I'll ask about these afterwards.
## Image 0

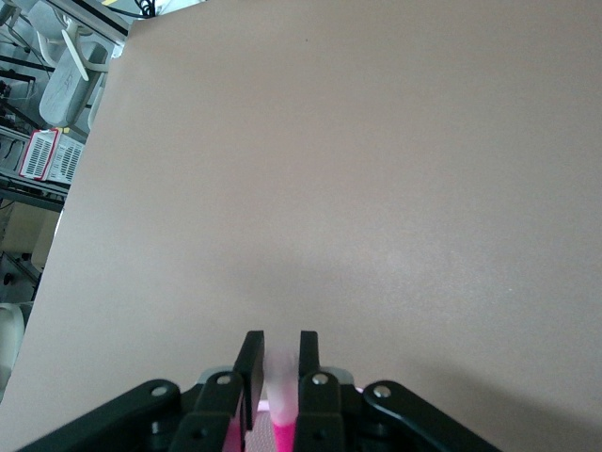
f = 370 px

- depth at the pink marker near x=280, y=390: 159 mm
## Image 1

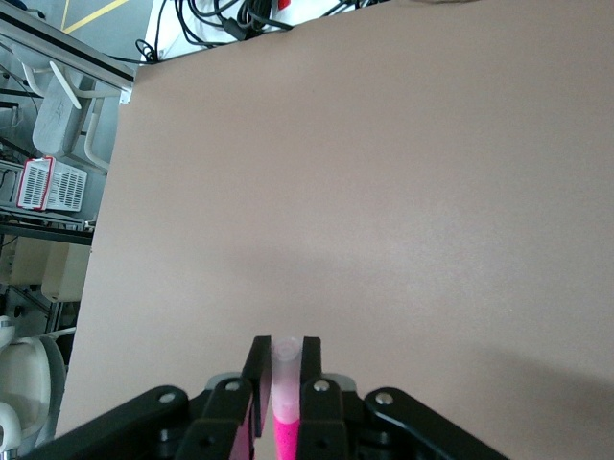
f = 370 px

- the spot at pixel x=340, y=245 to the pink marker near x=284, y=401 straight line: 240 mm
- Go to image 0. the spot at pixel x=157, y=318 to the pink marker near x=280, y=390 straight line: 314 mm
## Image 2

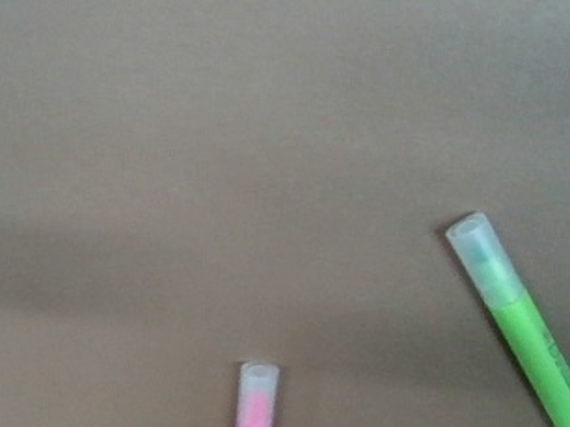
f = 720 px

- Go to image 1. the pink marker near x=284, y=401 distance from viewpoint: 158 mm
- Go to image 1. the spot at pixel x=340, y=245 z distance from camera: 386 mm
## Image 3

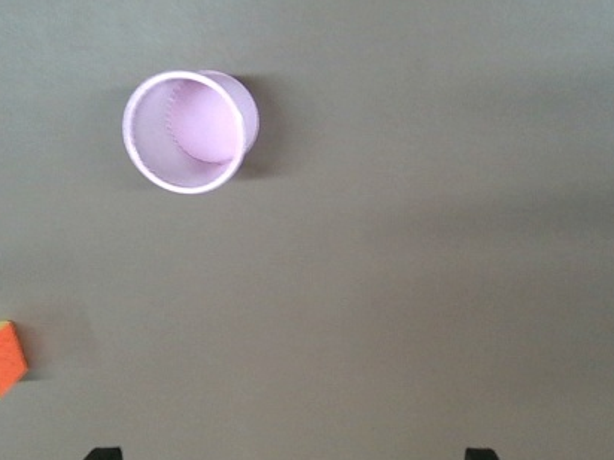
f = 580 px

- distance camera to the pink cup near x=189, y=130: 529 mm
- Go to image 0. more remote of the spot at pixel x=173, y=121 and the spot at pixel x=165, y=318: the spot at pixel x=173, y=121
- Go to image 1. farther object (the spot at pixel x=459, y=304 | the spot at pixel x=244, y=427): the spot at pixel x=459, y=304
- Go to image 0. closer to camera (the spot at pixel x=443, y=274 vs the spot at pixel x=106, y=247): the spot at pixel x=443, y=274
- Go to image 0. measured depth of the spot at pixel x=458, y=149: 266 mm
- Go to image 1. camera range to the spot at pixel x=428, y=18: 368 mm
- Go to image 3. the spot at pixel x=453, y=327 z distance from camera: 575 mm
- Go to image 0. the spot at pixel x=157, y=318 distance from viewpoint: 425 mm
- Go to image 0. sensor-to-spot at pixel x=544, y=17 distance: 253 mm
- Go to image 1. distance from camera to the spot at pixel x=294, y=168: 440 mm
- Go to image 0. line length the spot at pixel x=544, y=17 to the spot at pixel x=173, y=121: 431 mm
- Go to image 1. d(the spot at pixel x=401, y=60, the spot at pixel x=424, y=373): 304 mm
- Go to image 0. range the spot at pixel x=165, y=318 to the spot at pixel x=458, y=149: 351 mm
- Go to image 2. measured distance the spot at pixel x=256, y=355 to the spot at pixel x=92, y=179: 100 mm
